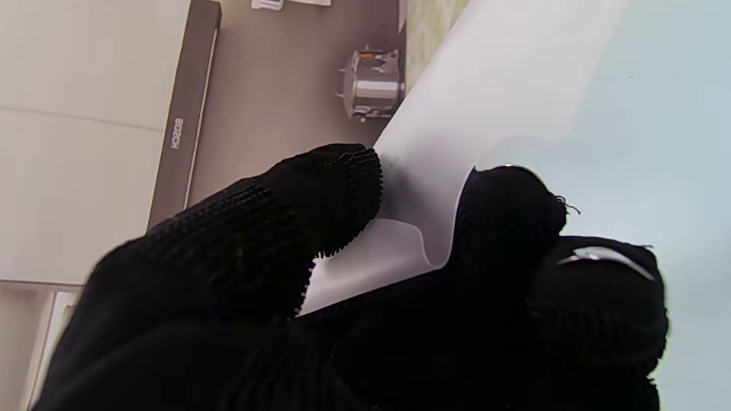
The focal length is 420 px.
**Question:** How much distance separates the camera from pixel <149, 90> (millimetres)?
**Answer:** 610 mm

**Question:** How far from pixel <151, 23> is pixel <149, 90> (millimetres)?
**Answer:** 107 mm

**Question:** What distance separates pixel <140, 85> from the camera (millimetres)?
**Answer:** 607 mm

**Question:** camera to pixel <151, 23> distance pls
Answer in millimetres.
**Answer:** 625 mm

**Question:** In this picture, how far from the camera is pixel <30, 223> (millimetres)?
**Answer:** 545 mm

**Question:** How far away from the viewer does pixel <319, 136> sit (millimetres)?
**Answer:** 681 mm

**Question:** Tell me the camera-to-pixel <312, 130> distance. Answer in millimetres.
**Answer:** 680 mm

